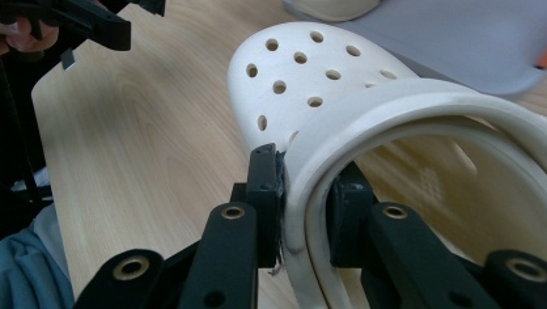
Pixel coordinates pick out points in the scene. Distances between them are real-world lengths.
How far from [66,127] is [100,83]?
0.227 feet

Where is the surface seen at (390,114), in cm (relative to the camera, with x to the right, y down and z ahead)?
(2.9, -1.0, 6.9)

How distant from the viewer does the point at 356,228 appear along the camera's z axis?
74 mm

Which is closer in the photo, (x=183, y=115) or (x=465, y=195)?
(x=465, y=195)

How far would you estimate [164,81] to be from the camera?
1.045 ft

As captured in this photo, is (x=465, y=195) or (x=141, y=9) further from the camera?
(x=141, y=9)

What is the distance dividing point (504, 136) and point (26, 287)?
0.355 meters

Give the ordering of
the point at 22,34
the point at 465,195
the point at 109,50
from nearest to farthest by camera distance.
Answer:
the point at 465,195 → the point at 22,34 → the point at 109,50

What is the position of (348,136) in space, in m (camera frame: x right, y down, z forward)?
(0.019, -0.005, 0.073)

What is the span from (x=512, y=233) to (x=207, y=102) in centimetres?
24.6

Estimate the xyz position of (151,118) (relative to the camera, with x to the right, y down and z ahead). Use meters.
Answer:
(-0.128, -0.038, 0.298)

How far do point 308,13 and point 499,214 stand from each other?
21.4 centimetres

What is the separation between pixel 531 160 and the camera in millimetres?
81

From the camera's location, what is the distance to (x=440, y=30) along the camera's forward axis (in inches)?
8.26

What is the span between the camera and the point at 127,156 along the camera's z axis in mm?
285

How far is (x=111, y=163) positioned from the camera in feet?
0.946

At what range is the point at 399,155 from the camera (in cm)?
12.2

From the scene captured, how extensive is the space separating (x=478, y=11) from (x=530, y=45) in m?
0.046

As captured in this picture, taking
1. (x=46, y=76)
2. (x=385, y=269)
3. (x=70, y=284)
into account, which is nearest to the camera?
(x=385, y=269)

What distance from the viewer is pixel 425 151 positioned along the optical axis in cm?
11.1

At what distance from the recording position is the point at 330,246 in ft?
0.267

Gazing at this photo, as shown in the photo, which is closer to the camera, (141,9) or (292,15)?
(292,15)

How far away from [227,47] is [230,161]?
14.1 centimetres
